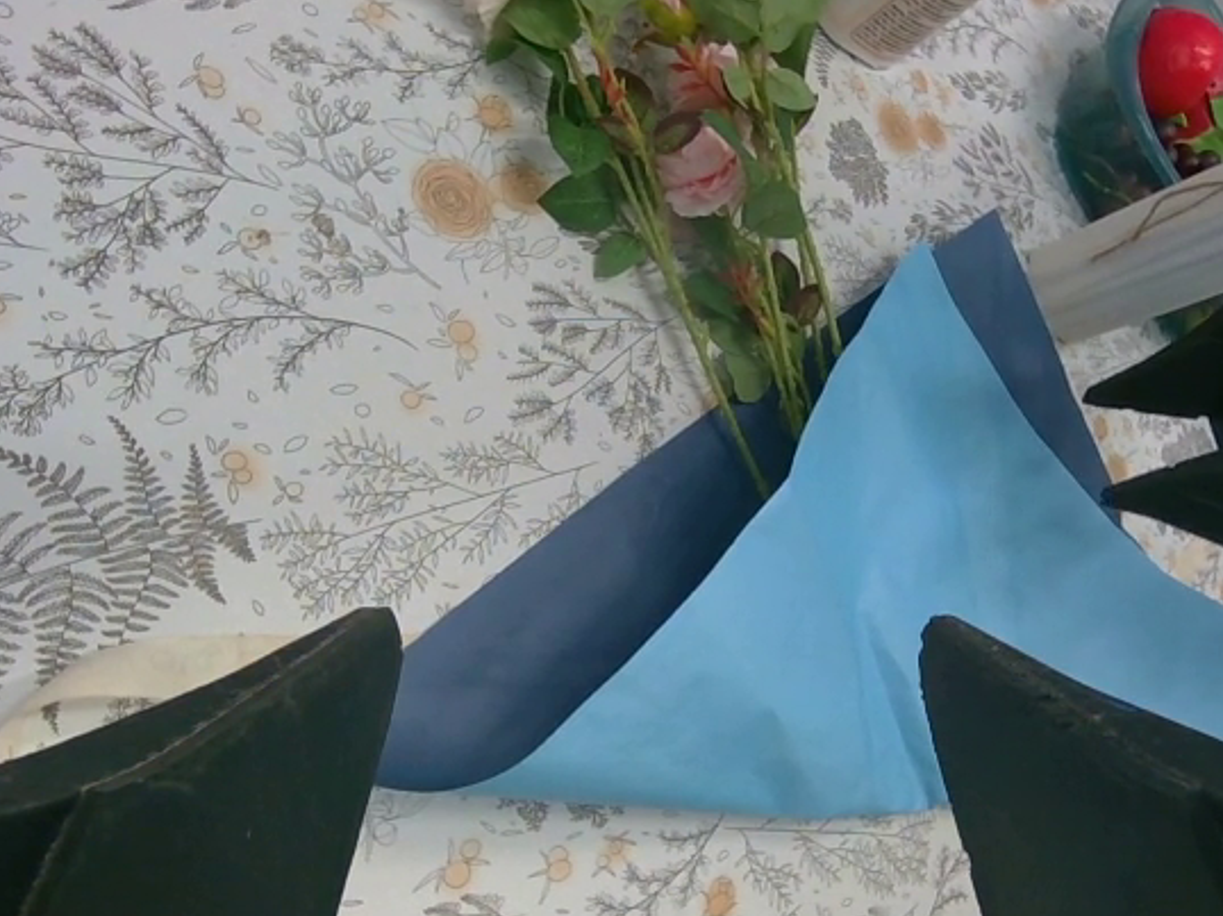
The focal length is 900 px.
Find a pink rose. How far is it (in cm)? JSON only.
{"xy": [705, 182], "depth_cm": 45.7}
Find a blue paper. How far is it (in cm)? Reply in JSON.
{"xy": [769, 701], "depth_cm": 40.0}
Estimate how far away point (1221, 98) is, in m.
0.77
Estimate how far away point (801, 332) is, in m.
0.51
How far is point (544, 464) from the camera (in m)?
0.42
